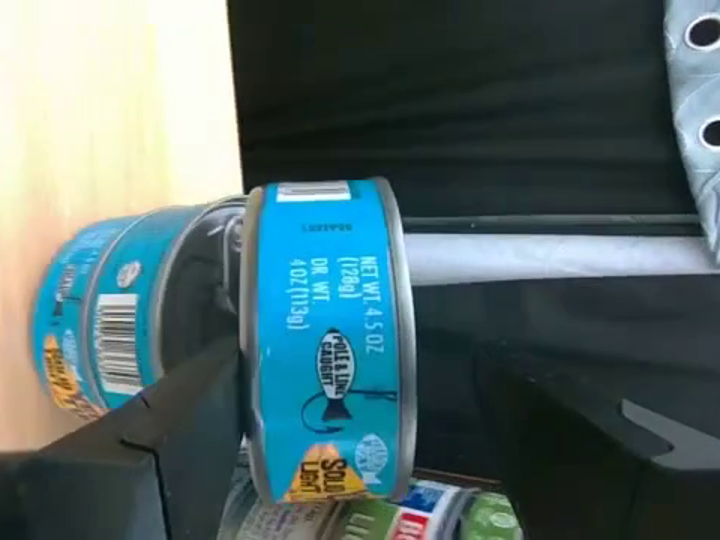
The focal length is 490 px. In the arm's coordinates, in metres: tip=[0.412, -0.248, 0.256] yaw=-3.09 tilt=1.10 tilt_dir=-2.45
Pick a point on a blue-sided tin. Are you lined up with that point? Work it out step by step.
Blue-sided tin: at (326, 329)
Spot straight below the gripper: (72, 358)
Offset right in the image ≈ -0.020 m (as if seen from straight overhead; perspective puts the point's pixel right of the landing spot)
Offset up in the image ≈ 0.004 m
Image right, in the arm's axes = (cos(yaw), sin(yaw)) = (cos(-3.09), sin(-3.09)) = (-0.999, -0.052)
Image up, in the arm's axes = (-sin(yaw), cos(yaw)) = (0.052, -0.999)
Move = offset right × image right + offset up × image up = -0.020 × (-0.999, -0.052) + 0.004 × (0.052, -0.999) = (0.020, -0.003) m
Target = tip + move = (0.412, -0.248) + (0.020, -0.003) = (0.432, -0.251) m
Distance to move = √(0.020² + (-0.003)²) = 0.02022 m
Lined up (within 0.02 m)? 0.02022 ≥ 0.02, so no
